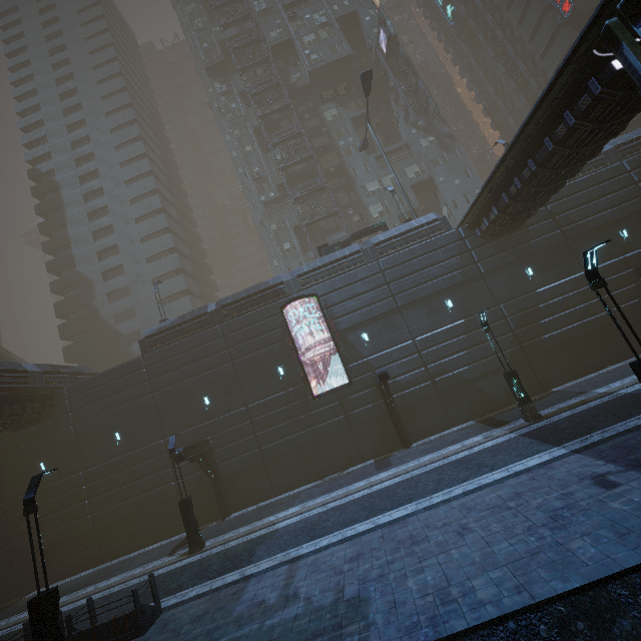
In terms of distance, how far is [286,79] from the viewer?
4181cm

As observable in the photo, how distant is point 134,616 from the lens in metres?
9.95

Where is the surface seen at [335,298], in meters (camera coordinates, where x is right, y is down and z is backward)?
(1.01, -1.49, -22.19)

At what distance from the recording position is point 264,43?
137 feet

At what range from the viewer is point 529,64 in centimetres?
4334

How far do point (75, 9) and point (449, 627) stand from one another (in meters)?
81.4

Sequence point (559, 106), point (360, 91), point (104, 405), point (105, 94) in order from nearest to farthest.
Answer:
point (559, 106)
point (104, 405)
point (360, 91)
point (105, 94)

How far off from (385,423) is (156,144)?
5451cm

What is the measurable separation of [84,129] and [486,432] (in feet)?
199

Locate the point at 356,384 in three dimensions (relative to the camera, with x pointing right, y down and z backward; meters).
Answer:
(2.32, 4.15, -20.92)

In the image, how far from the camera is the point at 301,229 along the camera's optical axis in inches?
1538

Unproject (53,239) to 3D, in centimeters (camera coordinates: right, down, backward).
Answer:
(-3532, -1067, -4241)

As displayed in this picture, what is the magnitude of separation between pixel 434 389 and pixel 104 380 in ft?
74.5

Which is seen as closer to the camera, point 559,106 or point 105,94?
point 559,106

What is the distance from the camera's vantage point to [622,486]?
7883mm

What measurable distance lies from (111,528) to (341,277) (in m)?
22.5

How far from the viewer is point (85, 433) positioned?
22219 mm

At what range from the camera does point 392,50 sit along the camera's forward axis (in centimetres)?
3997

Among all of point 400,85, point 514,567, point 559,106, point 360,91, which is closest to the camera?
point 514,567

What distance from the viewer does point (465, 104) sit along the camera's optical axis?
223ft

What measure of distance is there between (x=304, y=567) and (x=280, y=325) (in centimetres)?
1445

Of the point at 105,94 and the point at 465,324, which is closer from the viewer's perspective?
the point at 465,324
